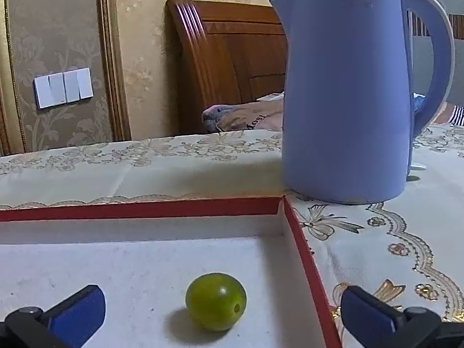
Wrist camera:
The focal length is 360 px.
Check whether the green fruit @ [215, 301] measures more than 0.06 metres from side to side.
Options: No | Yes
No
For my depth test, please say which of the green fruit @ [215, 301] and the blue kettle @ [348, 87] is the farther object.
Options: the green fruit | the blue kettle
the blue kettle
